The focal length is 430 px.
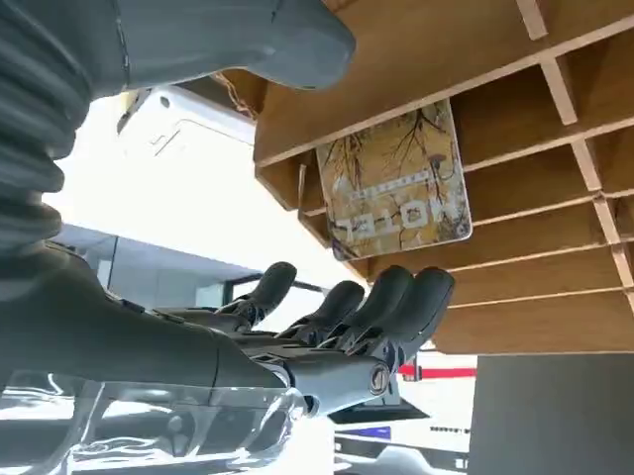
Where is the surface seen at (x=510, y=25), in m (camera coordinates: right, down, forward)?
(0.043, -0.048, 0.092)

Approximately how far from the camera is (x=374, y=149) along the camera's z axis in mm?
134

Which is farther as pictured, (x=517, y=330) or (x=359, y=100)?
(x=517, y=330)

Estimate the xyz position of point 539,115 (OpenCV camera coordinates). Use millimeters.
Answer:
(59, -33, 109)

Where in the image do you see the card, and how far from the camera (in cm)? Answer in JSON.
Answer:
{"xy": [392, 182], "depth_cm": 13.1}

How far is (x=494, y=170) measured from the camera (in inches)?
5.54

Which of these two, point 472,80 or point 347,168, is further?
point 347,168

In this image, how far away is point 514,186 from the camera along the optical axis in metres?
0.135

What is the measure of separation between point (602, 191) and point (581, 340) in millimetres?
88

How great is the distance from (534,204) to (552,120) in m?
0.031

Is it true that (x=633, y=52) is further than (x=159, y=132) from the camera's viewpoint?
No

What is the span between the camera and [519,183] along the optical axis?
5.27 inches

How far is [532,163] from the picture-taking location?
0.133 m

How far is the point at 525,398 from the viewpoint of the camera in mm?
260

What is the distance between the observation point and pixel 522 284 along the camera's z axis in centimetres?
17.0

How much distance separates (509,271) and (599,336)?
47 millimetres

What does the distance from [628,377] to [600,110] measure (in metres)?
0.206

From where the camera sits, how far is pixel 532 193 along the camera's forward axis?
13.0cm
